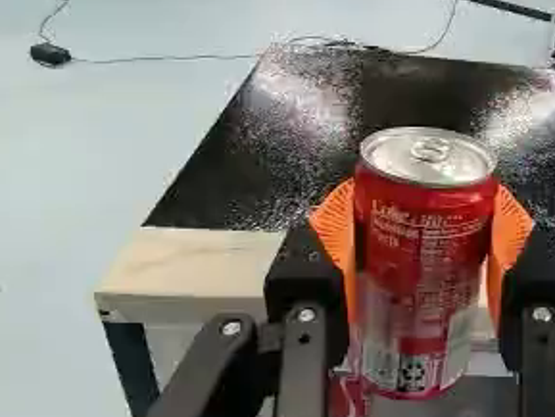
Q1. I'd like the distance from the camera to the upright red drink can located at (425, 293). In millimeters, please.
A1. 174 millimeters

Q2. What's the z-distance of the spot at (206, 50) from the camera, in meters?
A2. 2.671 meters

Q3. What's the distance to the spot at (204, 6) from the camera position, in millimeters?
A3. 3366 millimeters

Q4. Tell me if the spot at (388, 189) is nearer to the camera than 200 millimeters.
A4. yes

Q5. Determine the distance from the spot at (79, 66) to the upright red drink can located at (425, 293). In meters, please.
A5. 2.590 meters

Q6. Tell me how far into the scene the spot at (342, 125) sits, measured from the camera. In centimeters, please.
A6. 42.1 centimeters

